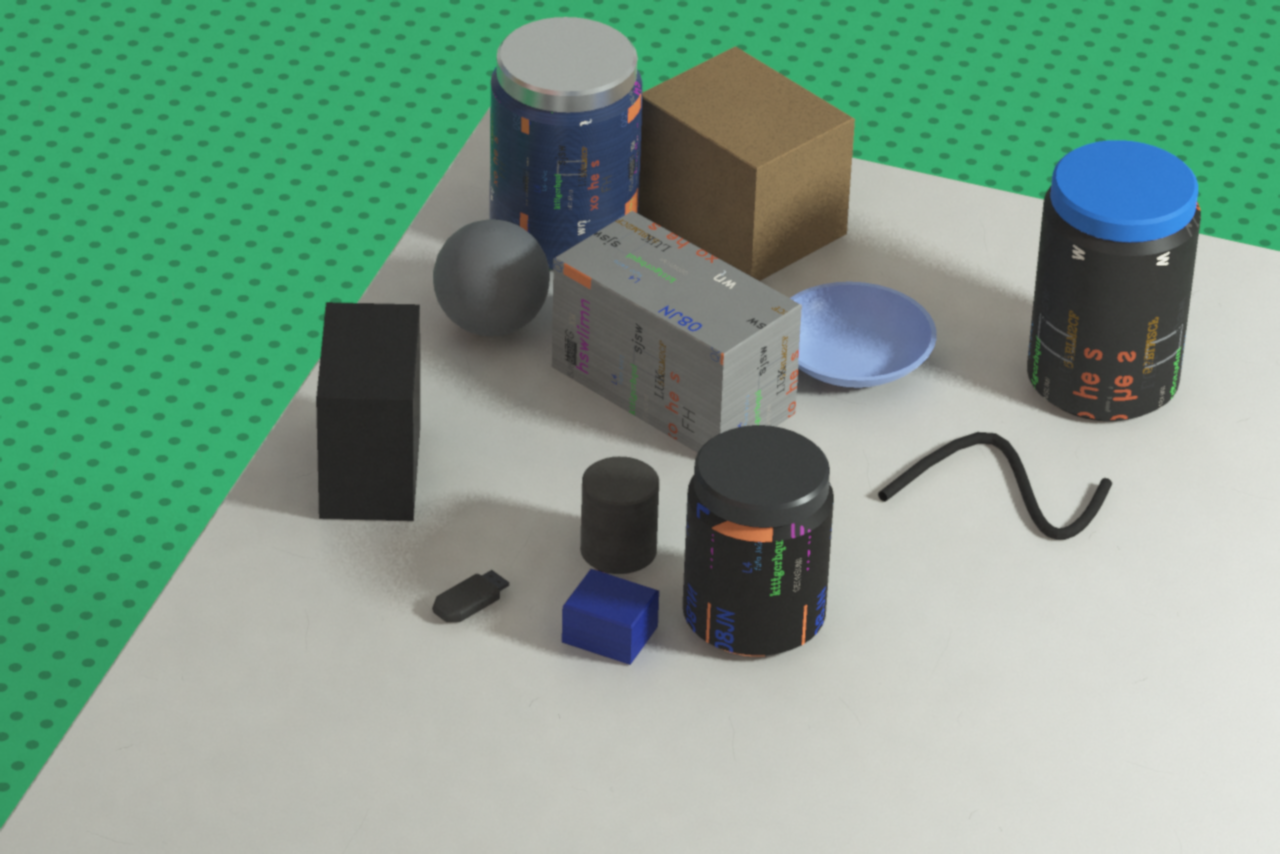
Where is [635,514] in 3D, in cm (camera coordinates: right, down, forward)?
(-0.2, 4.6, 236.5)

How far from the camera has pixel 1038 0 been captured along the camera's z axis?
14.550 ft

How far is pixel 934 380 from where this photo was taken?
2.532 m

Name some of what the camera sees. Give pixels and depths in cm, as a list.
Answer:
- plug (469, 596): 236.0 cm
- ball (491, 277): 250.8 cm

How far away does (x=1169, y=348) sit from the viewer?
8.145 ft

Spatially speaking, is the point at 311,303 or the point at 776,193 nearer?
the point at 776,193

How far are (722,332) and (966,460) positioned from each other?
0.159 m

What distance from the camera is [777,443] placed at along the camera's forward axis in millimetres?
2316

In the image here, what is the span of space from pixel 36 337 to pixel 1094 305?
5.576 ft

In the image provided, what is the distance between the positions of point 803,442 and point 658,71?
79.99 inches

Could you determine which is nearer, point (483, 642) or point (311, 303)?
point (483, 642)

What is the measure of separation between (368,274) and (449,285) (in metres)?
1.536

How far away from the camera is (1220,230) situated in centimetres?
413.5

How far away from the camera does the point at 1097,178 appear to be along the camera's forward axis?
2.449m

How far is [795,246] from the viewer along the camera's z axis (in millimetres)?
2608

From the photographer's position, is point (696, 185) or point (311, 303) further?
point (311, 303)

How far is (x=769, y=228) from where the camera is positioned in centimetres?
258.1

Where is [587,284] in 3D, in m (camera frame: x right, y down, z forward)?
(-0.029, -0.079, 2.473)
